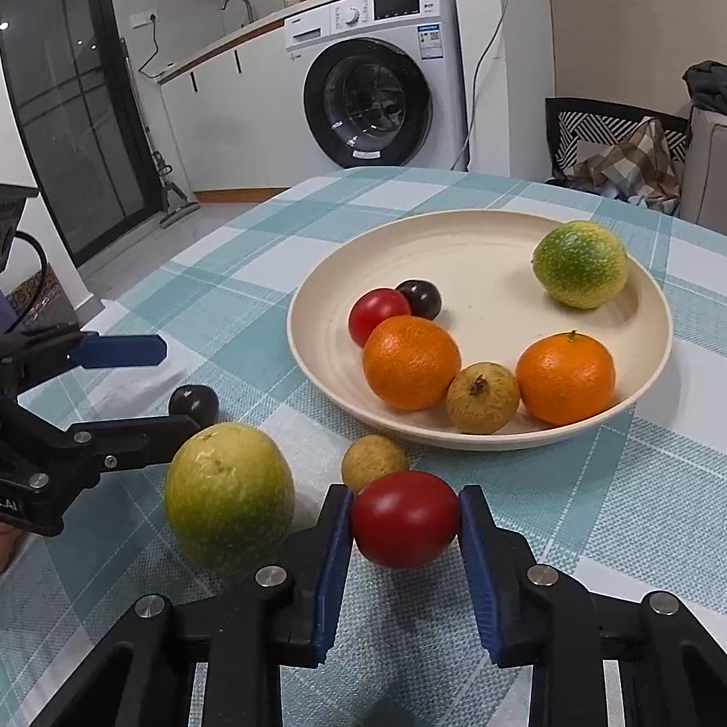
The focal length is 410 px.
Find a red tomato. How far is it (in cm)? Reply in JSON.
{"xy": [405, 517], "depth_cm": 10.2}
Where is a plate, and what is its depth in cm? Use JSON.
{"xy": [475, 255], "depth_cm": 25.7}
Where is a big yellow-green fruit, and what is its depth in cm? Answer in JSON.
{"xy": [231, 493], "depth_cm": 11.3}
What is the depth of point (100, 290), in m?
1.388
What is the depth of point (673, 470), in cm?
14.1
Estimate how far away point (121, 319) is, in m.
0.292
